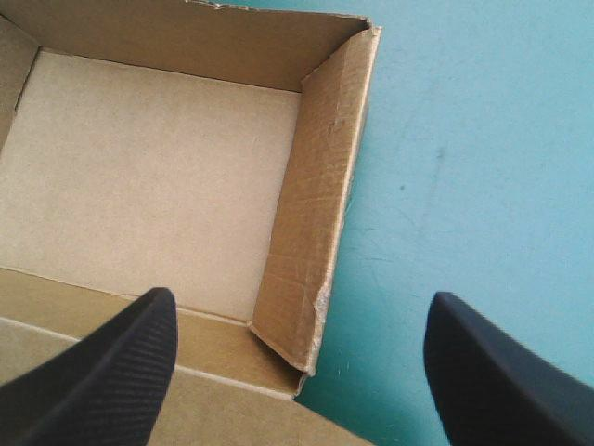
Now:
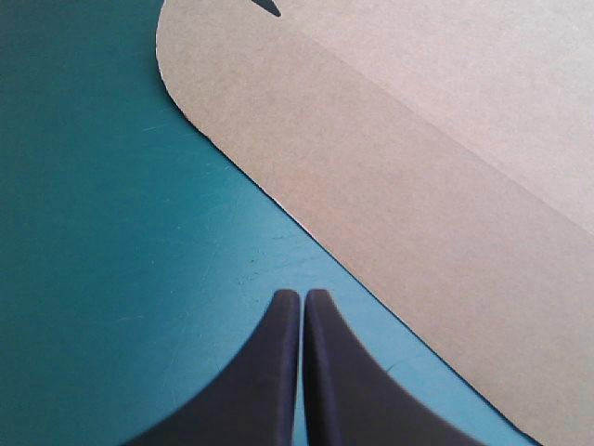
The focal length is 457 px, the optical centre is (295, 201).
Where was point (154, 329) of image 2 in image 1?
out of view
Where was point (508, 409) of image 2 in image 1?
out of view
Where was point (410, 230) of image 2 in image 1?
out of view
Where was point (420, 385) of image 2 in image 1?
out of view
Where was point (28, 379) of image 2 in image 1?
out of view
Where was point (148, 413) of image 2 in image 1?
out of view
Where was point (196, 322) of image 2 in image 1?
out of view
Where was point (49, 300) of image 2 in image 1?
out of view
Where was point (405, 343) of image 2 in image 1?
out of view
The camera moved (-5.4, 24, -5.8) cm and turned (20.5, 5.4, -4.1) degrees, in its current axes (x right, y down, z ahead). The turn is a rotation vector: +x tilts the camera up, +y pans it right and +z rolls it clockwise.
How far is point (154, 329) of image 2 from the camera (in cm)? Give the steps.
In image 1: out of view, so can't triangulate
Depth by eye ≈ 24.9 cm
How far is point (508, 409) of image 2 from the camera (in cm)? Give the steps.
In image 1: out of view, so can't triangulate
Depth by eye ≈ 23.2 cm
